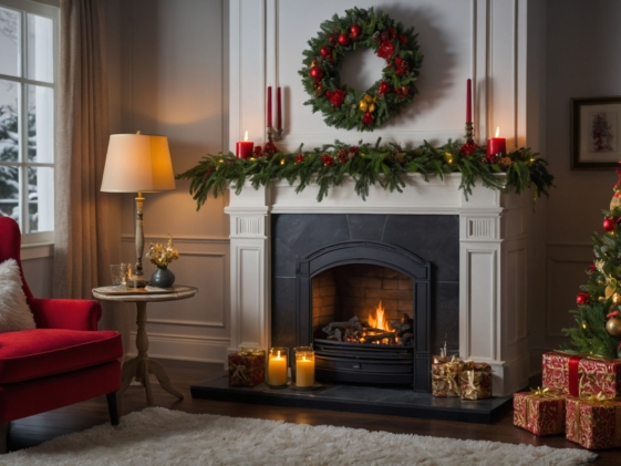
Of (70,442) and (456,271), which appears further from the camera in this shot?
(456,271)

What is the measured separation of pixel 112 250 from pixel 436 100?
8.30 feet

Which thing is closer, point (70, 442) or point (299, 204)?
point (70, 442)

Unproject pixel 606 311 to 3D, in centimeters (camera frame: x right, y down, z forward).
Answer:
(151, 40, 455)

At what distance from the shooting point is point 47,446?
3882 mm

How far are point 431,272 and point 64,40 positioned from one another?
2.69 meters

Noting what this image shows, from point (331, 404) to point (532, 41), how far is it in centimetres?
228

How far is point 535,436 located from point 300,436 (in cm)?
109

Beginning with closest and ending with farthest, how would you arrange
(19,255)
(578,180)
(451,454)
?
(451,454), (19,255), (578,180)

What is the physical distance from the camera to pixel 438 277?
485cm

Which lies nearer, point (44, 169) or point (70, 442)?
point (70, 442)

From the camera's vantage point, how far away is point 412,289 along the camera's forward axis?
516 cm

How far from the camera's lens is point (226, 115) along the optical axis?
580cm

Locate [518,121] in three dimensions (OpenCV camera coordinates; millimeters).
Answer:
(1113, -598, 4757)

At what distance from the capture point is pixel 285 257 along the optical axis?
5206mm

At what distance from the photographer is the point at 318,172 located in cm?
499

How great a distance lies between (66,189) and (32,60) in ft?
2.76

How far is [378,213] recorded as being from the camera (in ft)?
16.2

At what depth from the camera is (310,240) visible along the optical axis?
5.13 meters

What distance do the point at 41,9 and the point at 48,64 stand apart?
346 mm

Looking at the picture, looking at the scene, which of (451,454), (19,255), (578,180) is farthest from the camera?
(578,180)

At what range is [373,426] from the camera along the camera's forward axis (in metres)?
4.33

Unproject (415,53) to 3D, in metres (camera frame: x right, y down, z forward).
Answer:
(0.57, -0.98, 4.84)
